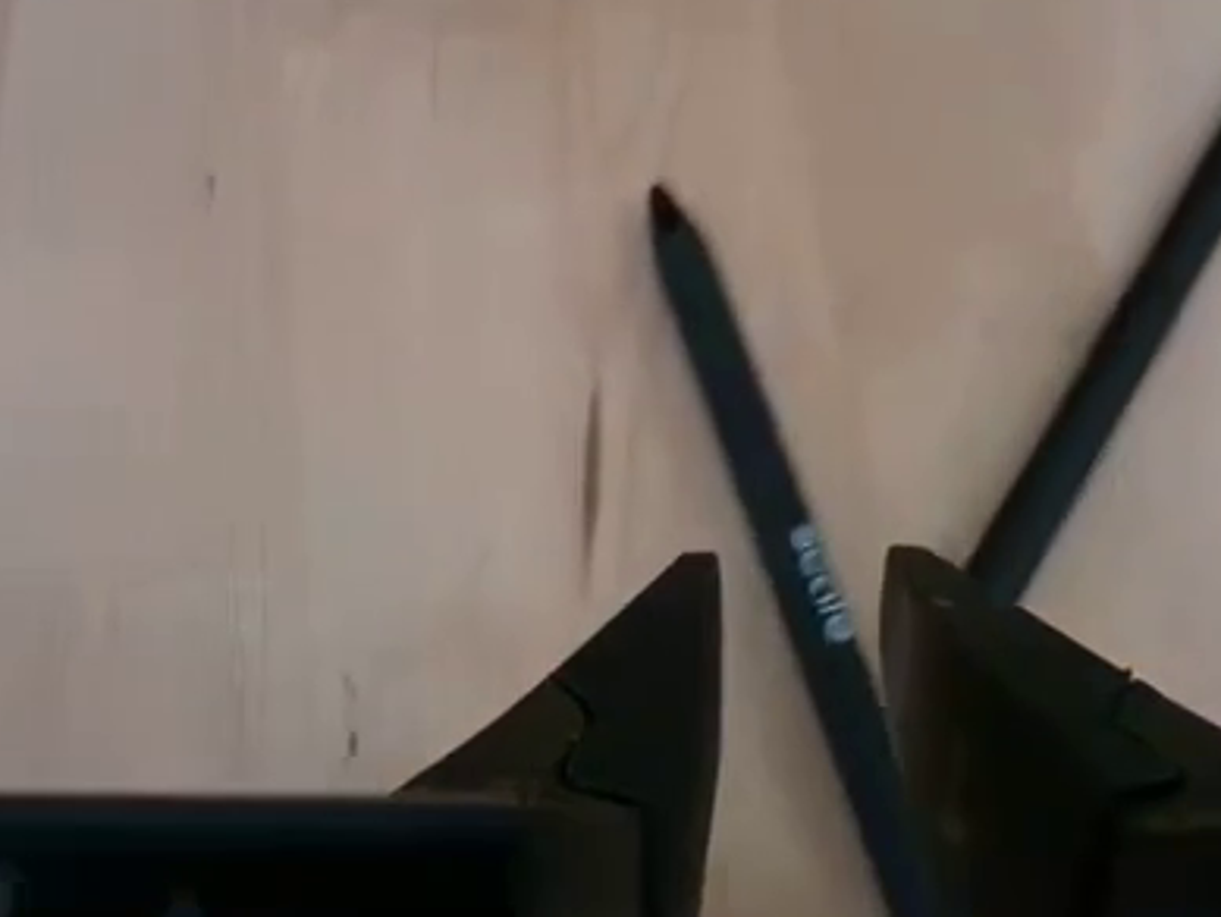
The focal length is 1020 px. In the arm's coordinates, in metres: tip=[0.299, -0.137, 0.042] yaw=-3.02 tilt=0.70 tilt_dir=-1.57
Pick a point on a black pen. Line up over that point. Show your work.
Black pen: at (745, 422)
Where the gripper would land: (723, 662)
Error right in the image ≈ 0.003 m
Error up in the image ≈ 0.037 m
Image right, in the arm's axes = (cos(yaw), sin(yaw)) = (cos(-3.02), sin(-3.02)) = (-0.993, -0.121)
Image up, in the arm's axes = (-sin(yaw), cos(yaw)) = (0.121, -0.993)
Move = error right · image right + error up · image up = 0.003 · (-0.993, -0.121) + 0.037 · (0.121, -0.993) = (0.001, -0.037) m
New position = tip + move = (0.299, -0.137) + (0.001, -0.037) = (0.300, -0.174) m
Distance to move = √(0.001² + (-0.037)²) = 0.037 m
Lined up before moving (within 0.02 m)? 0.037 ≥ 0.02, so no
